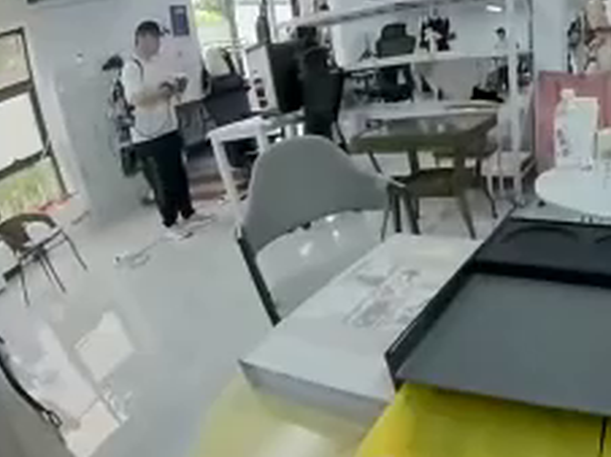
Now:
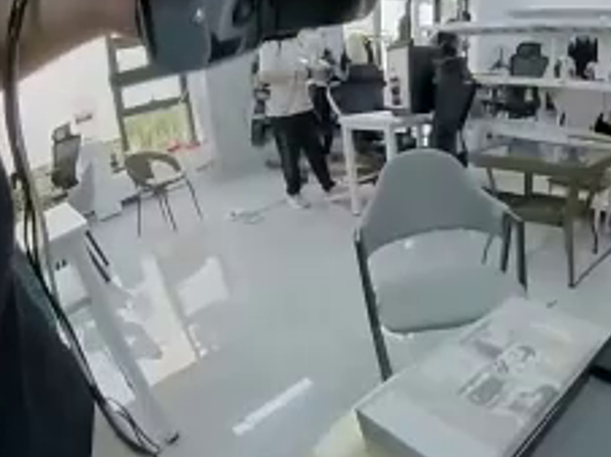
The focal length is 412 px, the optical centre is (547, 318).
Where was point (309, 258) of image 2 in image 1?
[203, 285]
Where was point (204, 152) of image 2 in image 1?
[76, 204]
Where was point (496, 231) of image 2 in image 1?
[386, 206]
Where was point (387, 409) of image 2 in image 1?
[270, 351]
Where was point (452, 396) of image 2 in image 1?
[337, 325]
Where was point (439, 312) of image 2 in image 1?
hidden
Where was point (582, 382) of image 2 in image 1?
[464, 277]
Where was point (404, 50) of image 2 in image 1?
[263, 49]
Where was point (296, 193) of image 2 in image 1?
[174, 224]
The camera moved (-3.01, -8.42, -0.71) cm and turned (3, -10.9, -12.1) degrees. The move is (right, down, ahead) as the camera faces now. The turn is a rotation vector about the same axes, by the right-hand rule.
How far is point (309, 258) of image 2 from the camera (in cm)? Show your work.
Match in image 1: (203, 285)
Lens distortion: too large to triangulate
Depth by eye ~ 262.9 cm
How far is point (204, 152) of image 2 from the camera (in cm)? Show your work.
Match in image 1: (76, 204)
Lens distortion: too large to triangulate
Depth by eye ~ 453.3 cm
